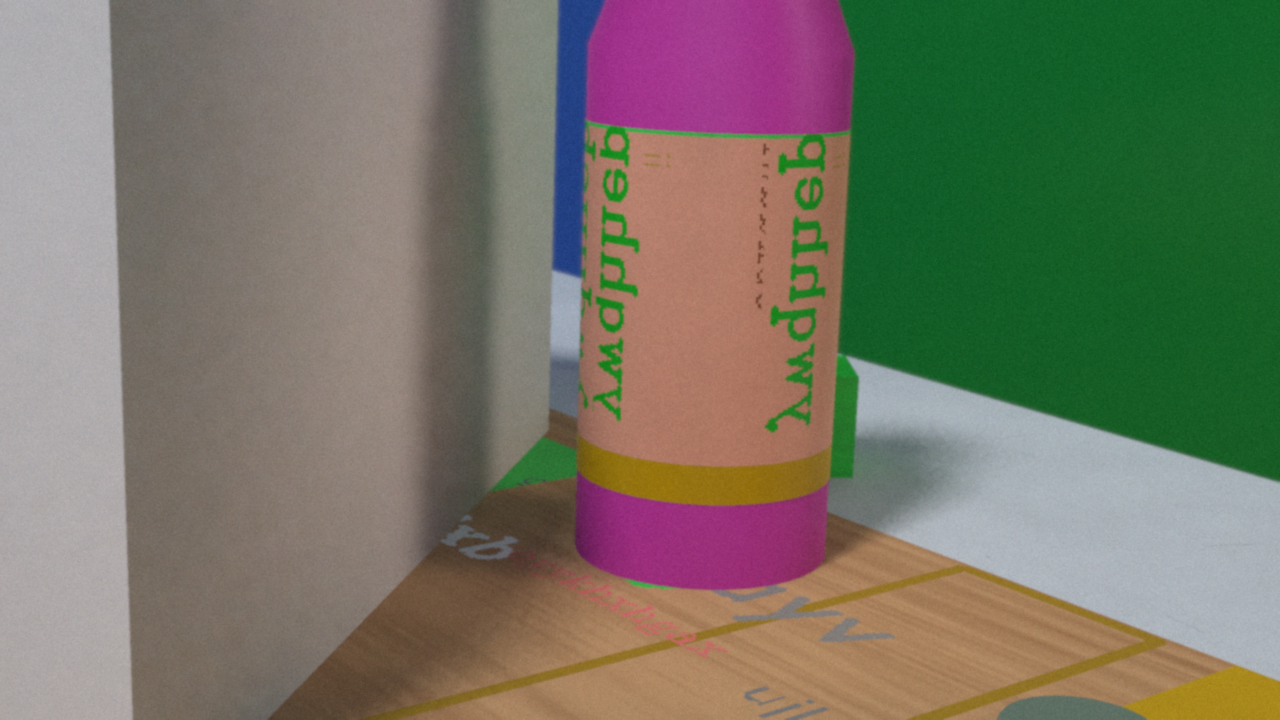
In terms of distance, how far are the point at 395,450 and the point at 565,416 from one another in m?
0.125

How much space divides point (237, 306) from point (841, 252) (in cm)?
11.7

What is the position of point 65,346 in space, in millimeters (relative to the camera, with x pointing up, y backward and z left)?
(1, -179, 62)

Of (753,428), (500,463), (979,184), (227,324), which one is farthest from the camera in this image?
(979,184)

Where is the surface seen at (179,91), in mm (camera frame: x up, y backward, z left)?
(30, -188, 52)

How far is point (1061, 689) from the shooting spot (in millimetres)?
246

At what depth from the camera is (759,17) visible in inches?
10.44

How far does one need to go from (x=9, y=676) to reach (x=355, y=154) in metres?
0.092

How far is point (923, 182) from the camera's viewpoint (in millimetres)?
764

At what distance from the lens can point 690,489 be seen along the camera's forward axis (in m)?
0.279

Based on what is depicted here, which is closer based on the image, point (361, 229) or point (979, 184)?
point (361, 229)

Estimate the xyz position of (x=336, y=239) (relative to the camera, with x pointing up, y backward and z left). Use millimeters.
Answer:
(17, -240, 44)

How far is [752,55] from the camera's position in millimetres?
264

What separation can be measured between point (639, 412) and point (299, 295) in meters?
0.072

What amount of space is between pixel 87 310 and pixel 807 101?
131 mm

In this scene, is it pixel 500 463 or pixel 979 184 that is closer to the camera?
pixel 500 463

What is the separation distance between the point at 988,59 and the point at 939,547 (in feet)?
1.491

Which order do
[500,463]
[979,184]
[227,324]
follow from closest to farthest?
[227,324]
[500,463]
[979,184]

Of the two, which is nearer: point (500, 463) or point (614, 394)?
point (614, 394)

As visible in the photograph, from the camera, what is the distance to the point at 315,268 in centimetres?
23.3

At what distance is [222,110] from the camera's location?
199 millimetres

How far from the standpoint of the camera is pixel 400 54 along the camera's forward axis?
26.2cm

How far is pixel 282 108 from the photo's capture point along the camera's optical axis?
0.712ft
